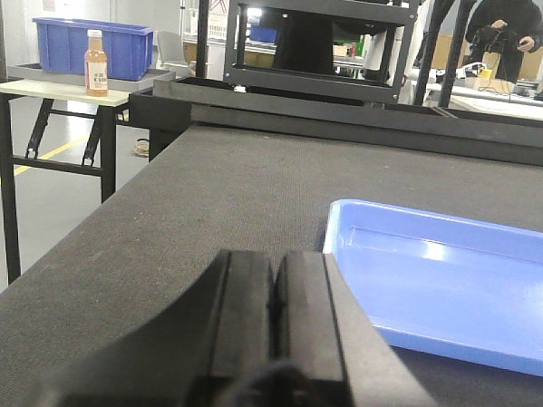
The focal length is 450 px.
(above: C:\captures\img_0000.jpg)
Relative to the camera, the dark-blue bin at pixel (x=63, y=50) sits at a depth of 55.1 inches.
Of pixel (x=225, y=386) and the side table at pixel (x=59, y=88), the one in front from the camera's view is pixel (x=225, y=386).
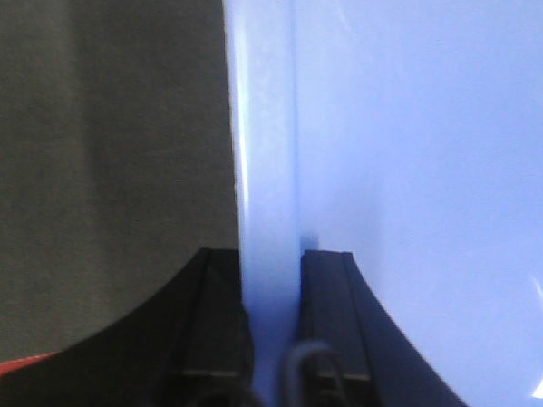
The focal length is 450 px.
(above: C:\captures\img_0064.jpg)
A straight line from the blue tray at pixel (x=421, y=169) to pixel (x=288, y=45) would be 3.4 inches long.
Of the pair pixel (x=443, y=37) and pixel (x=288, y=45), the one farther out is pixel (x=443, y=37).
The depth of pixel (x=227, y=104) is 12.8 inches.
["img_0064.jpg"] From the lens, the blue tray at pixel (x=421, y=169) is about 6.2 inches away.
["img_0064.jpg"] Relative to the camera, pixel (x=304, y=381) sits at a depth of 3.0 inches.
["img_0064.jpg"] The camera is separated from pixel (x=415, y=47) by 5.8 inches.
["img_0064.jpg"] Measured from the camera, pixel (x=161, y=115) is 12.6 inches away.
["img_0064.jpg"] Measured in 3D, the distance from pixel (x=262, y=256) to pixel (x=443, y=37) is 4.1 inches.
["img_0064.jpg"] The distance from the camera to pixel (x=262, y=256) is 3.8 inches.
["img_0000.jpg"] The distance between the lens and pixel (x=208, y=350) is 3.0 inches.
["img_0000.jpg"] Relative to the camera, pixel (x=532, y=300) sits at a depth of 17.5 inches.
